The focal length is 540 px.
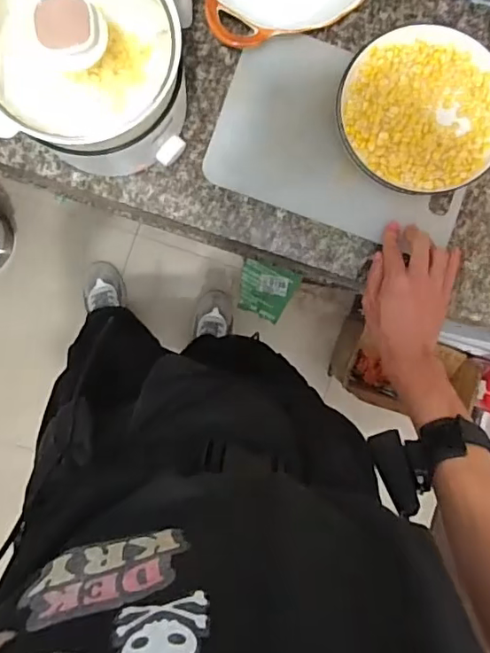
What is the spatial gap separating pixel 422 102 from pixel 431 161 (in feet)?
0.22

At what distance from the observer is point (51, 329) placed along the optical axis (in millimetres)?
1410

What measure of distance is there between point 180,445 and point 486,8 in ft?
1.96

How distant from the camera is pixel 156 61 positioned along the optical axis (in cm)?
47.1

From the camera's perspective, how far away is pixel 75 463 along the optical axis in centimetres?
48.8

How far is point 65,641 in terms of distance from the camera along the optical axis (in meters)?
0.28

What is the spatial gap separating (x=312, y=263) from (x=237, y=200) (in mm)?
113

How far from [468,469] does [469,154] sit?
0.32 m

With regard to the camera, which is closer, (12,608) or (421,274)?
(12,608)

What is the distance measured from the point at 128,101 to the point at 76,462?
12.93 inches

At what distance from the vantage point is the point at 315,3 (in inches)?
21.77

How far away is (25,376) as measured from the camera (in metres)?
1.40

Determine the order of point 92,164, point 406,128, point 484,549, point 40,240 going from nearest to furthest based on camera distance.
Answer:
point 484,549, point 406,128, point 92,164, point 40,240

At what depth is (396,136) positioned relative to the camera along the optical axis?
569 mm

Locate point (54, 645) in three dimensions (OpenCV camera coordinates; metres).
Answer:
(-0.089, 0.145, 0.274)

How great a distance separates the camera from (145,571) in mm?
309

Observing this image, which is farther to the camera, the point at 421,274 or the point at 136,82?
the point at 421,274

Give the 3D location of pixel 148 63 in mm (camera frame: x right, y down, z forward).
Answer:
(-90, -244, 471)

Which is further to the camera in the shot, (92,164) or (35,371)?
(35,371)

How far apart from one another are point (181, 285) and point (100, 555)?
1.08 metres

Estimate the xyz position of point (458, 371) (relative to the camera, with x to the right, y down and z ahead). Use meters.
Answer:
(0.489, 0.096, 1.266)

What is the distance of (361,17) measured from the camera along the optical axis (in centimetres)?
58.6

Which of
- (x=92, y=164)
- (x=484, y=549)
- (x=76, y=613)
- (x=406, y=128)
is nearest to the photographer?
(x=76, y=613)
